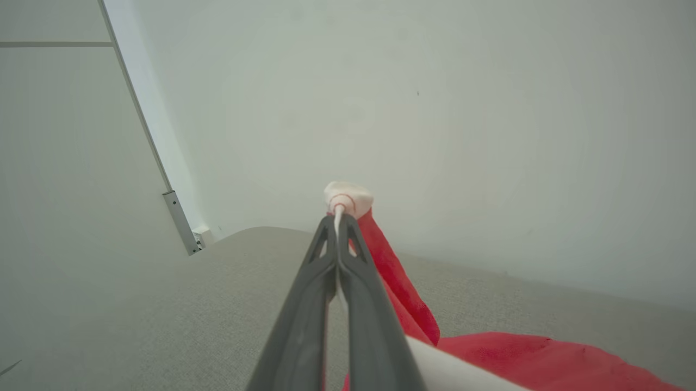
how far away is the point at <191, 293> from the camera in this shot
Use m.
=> 0.404 meters
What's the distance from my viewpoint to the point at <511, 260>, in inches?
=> 18.9 inches
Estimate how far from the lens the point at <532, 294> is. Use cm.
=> 30.8 centimeters
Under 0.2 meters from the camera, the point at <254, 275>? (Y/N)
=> N
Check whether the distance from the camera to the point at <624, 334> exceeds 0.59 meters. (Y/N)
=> N
